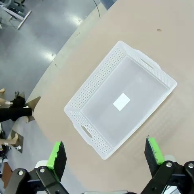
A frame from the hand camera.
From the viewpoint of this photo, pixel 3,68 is 2.48 metres away.
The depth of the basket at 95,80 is 0.47 metres.
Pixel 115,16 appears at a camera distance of 0.52 metres.
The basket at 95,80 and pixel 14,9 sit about 3.08 metres from each other.
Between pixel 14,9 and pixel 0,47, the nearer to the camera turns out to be pixel 14,9.
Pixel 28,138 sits 1.82 metres from the camera.
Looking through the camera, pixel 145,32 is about 0.46 metres away.
